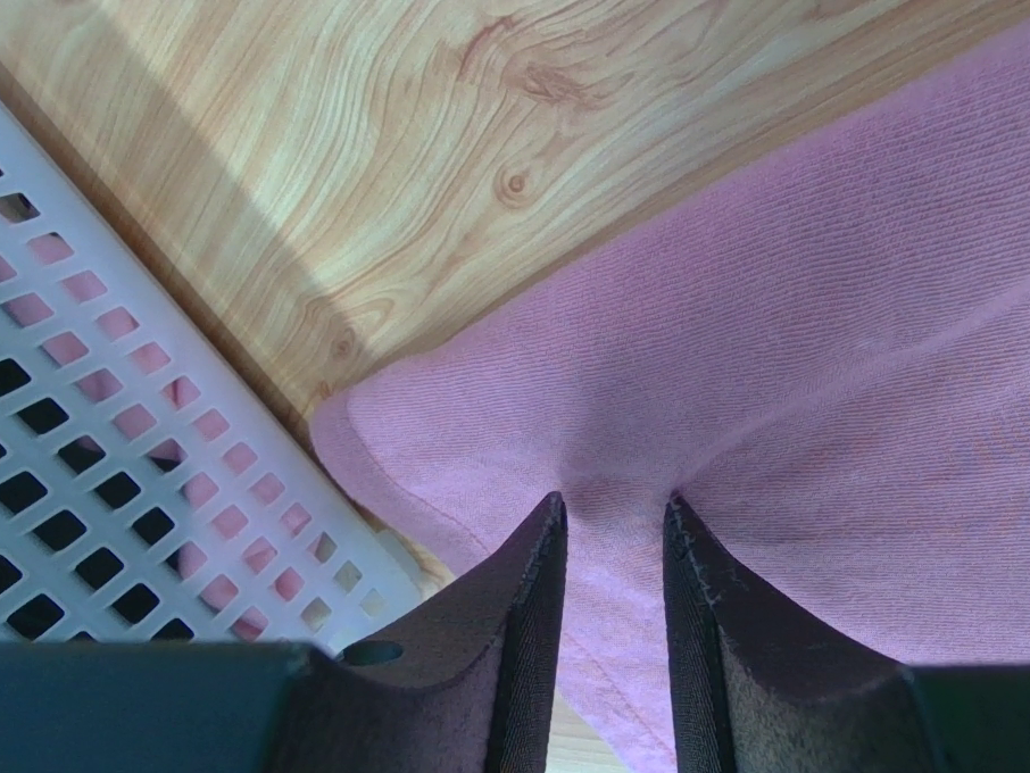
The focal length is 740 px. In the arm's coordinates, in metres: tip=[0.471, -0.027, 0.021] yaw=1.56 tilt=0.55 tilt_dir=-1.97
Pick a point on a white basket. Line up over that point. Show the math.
White basket: at (55, 379)
Going straight down, the gripper lands at: (614, 510)
Offset right in the picture ≈ -0.115 m
Offset up in the picture ≈ 0.017 m
Picture right, in the arm's axes = (cos(yaw), sin(yaw)) = (cos(1.56), sin(1.56)) = (0.011, 1.000)
Picture up, in the arm's axes = (-sin(yaw), cos(yaw)) = (-1.000, 0.011)
Move = offset right * picture right + offset up * picture up = -0.115 * (0.011, 1.000) + 0.017 * (-1.000, 0.011) = (-0.018, -0.115) m
New position = tip + move = (0.471, -0.027) + (-0.018, -0.115) = (0.453, -0.142) m
Distance to move = sqrt((-0.018)^2 + (-0.115)^2) = 0.116 m
Already lined up (within 0.02 m)? 0.116 >= 0.02, so no
